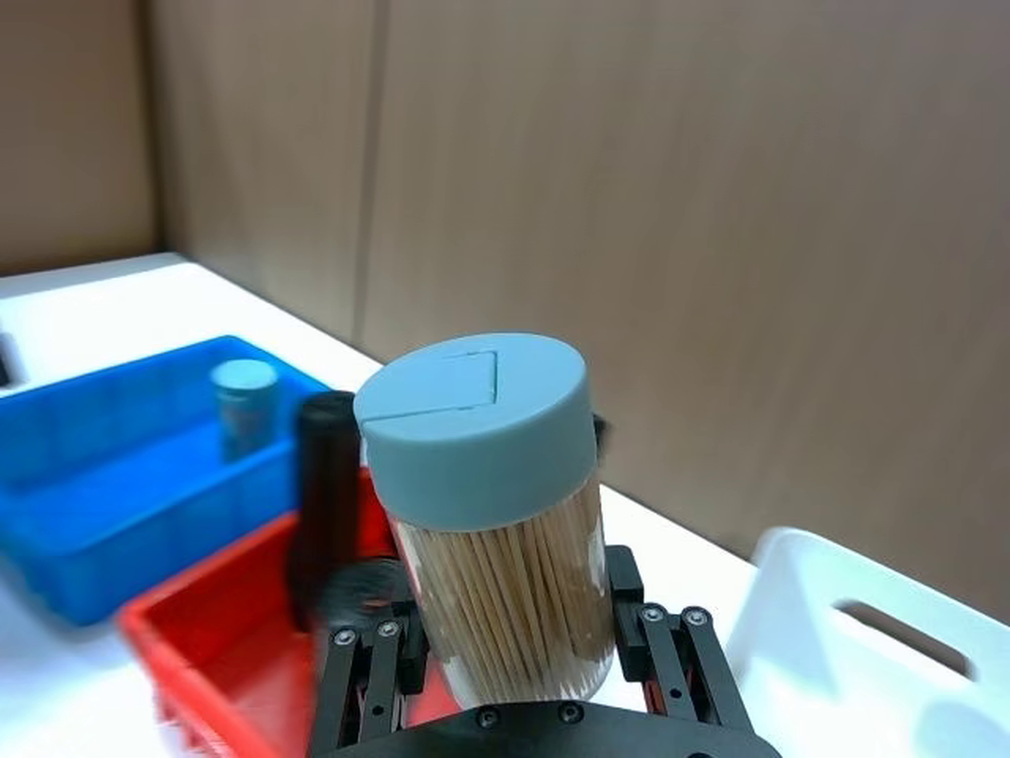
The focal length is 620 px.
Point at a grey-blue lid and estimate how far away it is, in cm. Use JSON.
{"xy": [475, 425], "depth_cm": 10.5}
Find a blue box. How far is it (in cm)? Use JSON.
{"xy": [120, 490], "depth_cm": 48.8}
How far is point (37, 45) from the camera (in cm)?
68.4
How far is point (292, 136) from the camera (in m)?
0.691
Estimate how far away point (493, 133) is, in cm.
55.4
